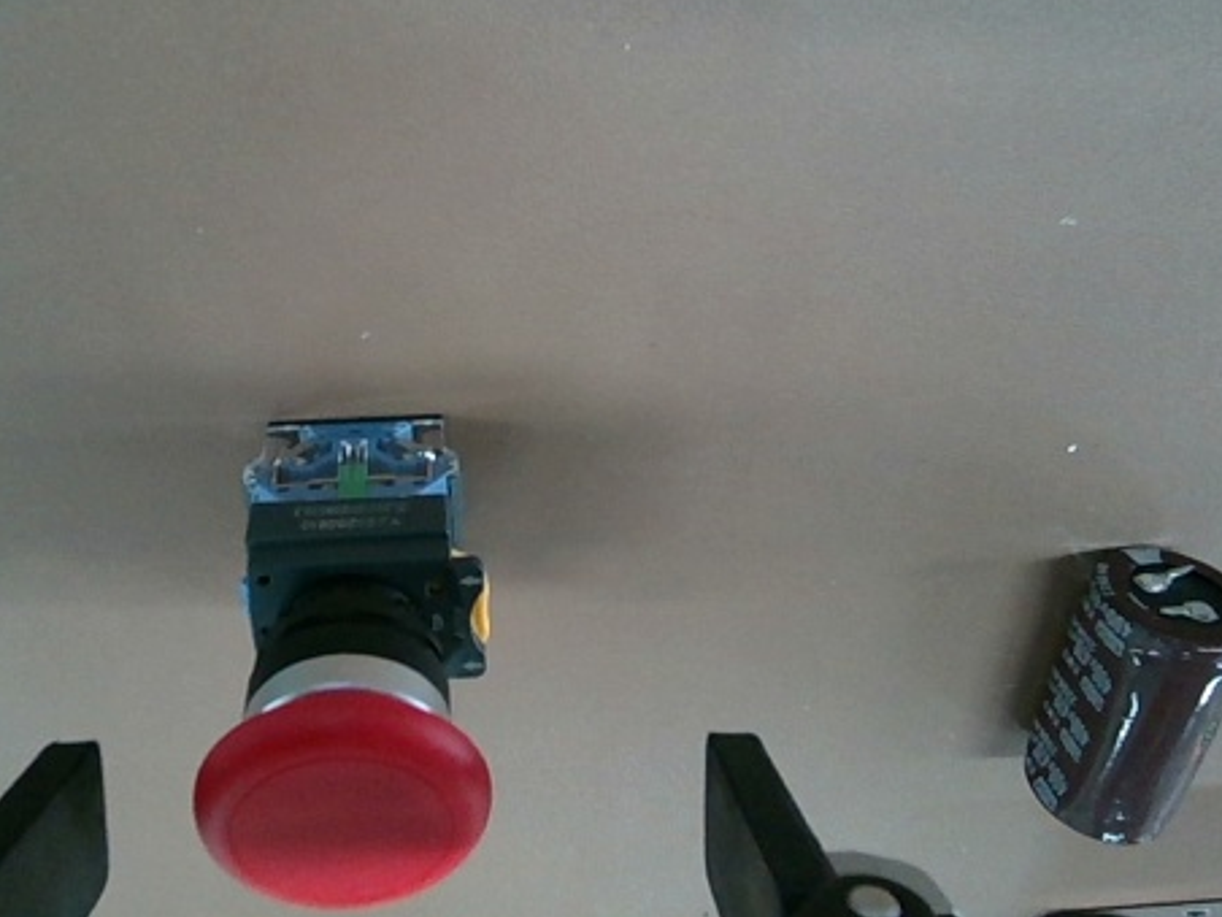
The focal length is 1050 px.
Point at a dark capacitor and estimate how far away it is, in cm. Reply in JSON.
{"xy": [1139, 696], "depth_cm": 20.8}
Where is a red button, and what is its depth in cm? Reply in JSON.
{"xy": [347, 788], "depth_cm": 12.8}
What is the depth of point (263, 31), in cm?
15.8
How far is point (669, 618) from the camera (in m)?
0.222
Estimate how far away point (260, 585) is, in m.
0.162
